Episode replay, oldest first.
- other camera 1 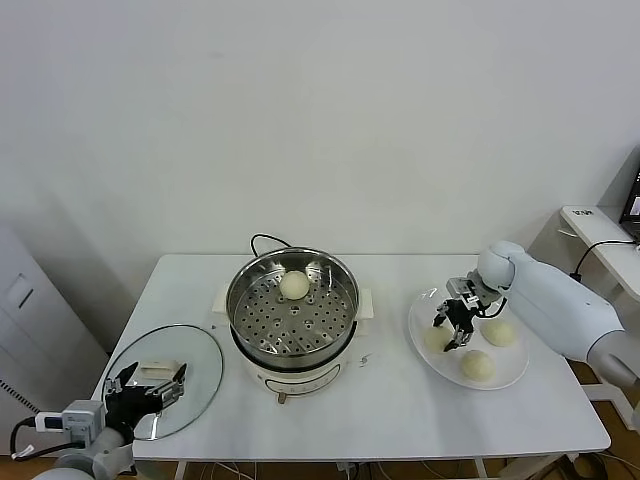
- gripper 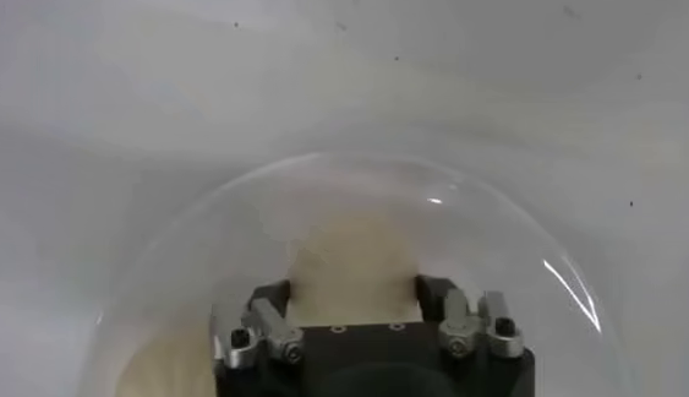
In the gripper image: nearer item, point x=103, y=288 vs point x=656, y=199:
point x=103, y=288
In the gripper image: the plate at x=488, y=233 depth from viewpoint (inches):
10.4
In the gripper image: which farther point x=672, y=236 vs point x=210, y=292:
point x=672, y=236
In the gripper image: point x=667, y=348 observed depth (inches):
10.9
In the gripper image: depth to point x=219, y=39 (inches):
10.4
